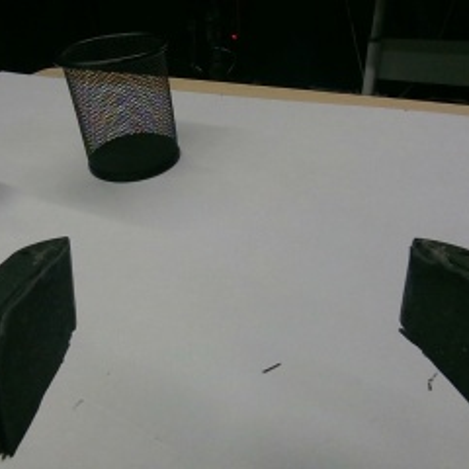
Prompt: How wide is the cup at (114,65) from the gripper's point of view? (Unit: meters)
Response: roughly 0.073 m

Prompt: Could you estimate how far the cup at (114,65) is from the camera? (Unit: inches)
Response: roughly 11.7 in

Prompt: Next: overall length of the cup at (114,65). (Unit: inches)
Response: roughly 4.8 in

